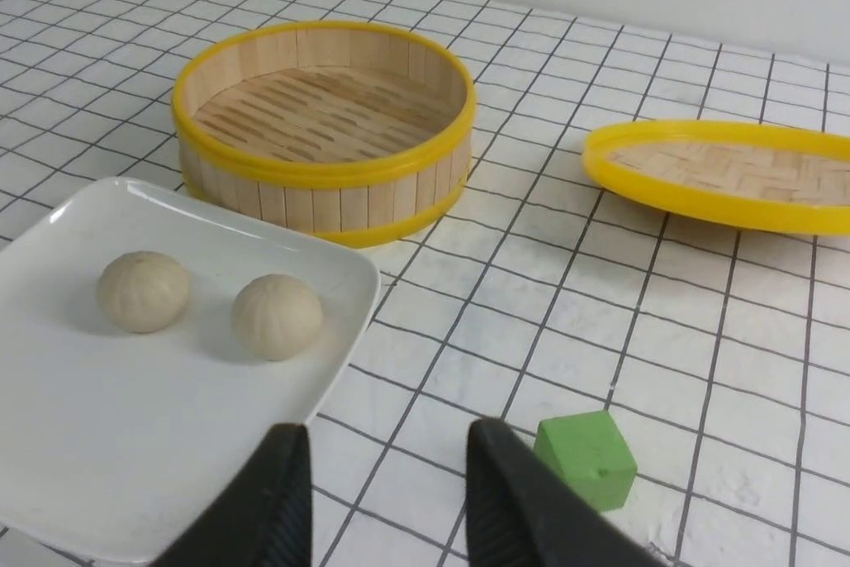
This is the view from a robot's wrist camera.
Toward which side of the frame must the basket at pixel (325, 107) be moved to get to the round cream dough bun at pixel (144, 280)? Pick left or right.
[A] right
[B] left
B
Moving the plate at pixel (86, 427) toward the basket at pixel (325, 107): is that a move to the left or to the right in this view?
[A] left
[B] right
B
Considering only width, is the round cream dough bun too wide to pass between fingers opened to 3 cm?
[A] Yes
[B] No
A
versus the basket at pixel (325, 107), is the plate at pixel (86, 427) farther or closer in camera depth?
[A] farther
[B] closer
B
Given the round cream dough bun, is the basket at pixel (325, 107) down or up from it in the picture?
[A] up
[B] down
A
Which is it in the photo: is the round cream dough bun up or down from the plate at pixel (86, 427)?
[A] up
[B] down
A
